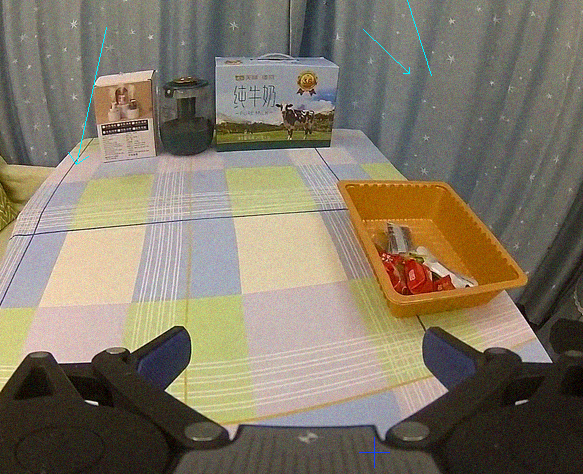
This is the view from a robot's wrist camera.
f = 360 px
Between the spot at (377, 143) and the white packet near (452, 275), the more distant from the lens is the spot at (377, 143).
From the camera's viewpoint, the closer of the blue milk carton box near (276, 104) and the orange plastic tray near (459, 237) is the orange plastic tray.
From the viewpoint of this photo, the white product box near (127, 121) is 69.2 cm away.
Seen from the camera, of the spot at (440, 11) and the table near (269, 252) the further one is the spot at (440, 11).
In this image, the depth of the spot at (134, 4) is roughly 82.1 cm.
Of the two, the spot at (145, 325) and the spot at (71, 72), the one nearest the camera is the spot at (145, 325).
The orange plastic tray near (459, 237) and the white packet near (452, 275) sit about 11.2 cm from each other.
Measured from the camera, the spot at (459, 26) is 77.6 cm away.
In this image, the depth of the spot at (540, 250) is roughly 107.6 cm.
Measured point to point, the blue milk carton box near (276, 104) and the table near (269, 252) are 39.0 cm apart.
